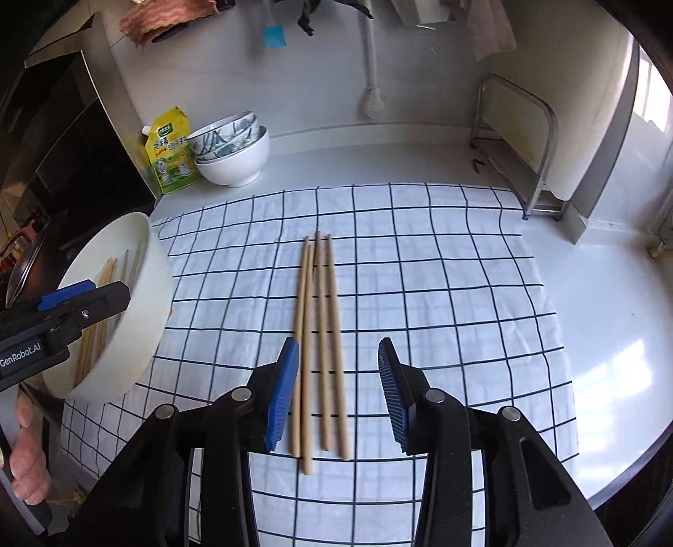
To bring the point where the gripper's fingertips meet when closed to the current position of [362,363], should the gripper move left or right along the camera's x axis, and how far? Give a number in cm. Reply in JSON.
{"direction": "right", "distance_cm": 2.0}

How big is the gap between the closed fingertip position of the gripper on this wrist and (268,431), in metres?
0.066

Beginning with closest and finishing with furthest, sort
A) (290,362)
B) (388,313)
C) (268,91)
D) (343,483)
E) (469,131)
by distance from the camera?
1. (290,362)
2. (343,483)
3. (388,313)
4. (268,91)
5. (469,131)

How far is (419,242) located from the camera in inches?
11.17

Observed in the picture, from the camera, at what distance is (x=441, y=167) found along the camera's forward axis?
0.371 metres

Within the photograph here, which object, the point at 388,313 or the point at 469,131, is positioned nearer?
the point at 388,313

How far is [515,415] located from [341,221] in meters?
0.285

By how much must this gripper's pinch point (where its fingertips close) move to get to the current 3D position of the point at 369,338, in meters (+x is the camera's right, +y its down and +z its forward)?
(0.027, 0.010, 0.102)

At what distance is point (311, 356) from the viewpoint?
0.744 ft

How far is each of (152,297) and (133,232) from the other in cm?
18.3

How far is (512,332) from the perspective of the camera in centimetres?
20.9

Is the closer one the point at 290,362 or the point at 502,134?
the point at 290,362

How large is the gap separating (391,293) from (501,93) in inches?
14.10

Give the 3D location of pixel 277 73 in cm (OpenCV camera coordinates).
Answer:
(-10.3, -36.3, 32.0)

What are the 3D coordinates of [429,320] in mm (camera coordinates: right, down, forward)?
(86, 31, 232)

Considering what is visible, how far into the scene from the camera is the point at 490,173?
13.67 inches

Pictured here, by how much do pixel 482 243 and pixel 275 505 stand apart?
34.4cm

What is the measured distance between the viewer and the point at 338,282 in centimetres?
26.8

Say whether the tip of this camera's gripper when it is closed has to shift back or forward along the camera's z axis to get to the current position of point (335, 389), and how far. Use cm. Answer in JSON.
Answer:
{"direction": "forward", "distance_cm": 7.8}

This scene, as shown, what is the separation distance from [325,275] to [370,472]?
19.6 cm

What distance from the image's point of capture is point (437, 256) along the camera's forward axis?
269 mm

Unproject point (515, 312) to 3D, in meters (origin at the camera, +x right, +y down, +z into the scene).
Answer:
(0.181, 0.026, 0.218)

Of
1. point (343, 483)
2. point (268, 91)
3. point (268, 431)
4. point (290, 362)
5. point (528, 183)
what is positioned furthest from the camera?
point (268, 91)

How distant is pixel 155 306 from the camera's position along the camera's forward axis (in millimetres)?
233

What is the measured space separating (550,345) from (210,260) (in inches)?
16.23

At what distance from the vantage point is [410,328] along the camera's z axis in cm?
23.0

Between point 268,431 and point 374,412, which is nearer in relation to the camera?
point 268,431
